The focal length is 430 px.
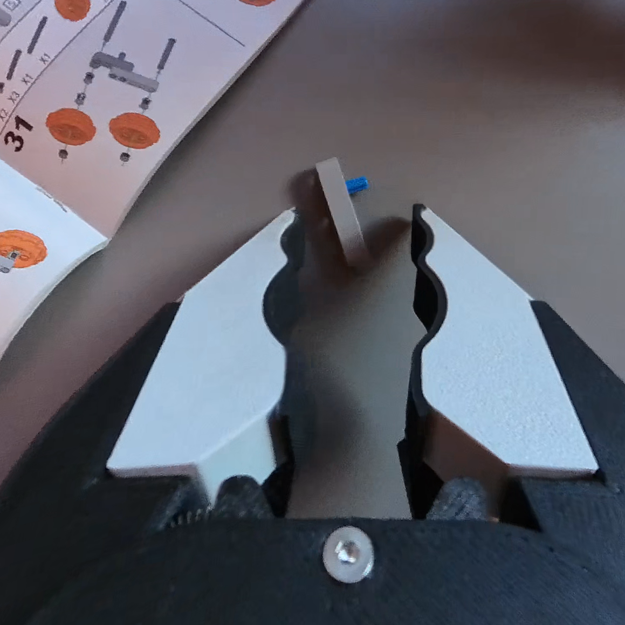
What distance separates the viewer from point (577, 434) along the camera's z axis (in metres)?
0.066

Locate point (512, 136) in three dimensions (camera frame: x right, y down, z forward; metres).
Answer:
(0.074, -0.066, 0.145)

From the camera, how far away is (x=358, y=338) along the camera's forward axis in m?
0.154

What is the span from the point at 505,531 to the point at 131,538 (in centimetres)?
4.7

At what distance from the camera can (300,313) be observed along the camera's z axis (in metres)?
0.155

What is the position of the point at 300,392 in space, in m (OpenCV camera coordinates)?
(-0.003, 0.026, 0.156)

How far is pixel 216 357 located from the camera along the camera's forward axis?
0.280 feet

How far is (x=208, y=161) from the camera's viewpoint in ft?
0.508

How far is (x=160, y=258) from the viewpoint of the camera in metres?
0.158

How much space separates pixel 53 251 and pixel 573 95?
0.191 meters

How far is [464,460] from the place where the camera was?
2.70 inches

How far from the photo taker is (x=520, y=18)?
142mm

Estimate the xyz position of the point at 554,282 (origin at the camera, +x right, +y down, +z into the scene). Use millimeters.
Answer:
(87, -12, 147)

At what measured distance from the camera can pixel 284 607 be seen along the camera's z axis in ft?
0.170
